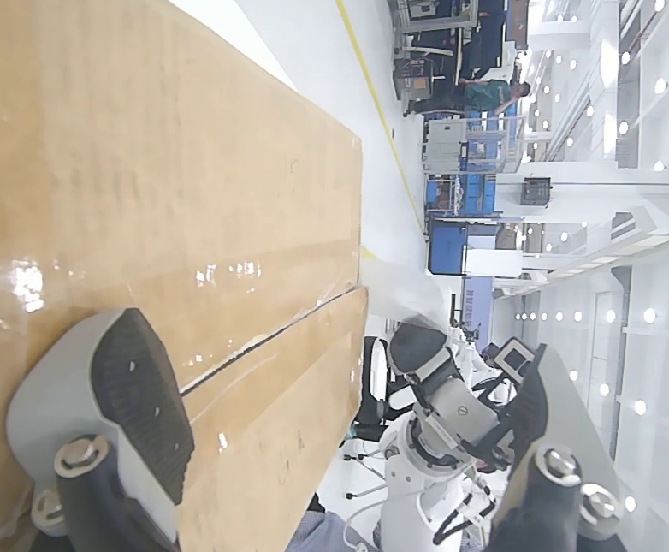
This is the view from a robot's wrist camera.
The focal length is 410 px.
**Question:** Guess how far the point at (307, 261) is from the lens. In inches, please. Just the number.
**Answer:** 8.9

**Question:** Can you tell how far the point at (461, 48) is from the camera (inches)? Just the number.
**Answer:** 189.3

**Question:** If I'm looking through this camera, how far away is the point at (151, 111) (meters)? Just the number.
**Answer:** 0.117

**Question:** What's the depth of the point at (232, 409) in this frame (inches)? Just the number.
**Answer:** 6.1

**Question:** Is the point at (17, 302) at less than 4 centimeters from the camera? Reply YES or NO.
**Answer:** NO

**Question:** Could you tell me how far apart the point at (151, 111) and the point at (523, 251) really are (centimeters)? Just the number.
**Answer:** 809.8

